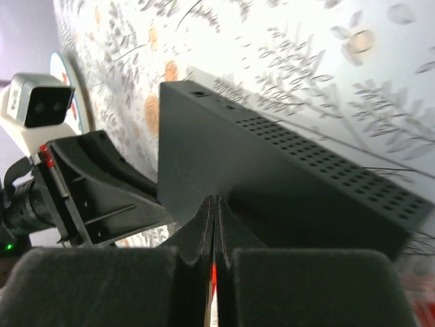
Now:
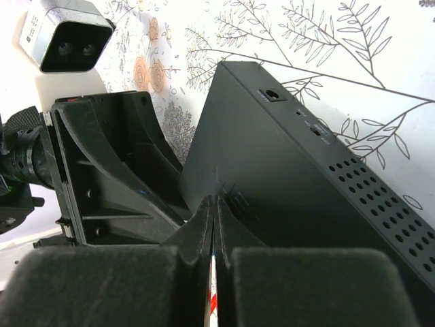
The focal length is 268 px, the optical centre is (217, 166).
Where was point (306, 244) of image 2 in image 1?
on the gripper
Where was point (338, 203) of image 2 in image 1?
moved
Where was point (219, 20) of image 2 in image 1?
[263, 81]
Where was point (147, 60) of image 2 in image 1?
hidden
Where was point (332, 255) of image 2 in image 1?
on the gripper
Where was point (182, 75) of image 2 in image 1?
hidden
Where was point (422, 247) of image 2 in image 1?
on the gripper
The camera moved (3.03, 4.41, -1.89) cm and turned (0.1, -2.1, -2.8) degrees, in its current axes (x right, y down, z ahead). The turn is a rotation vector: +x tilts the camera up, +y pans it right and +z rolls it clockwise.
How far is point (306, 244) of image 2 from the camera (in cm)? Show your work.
Match in image 1: it moves with the camera, so can't triangulate
Estimated depth ≈ 10.6 cm
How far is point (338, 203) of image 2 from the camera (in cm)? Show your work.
Match in image 1: it moved, so can't triangulate
Estimated depth ≈ 9.2 cm
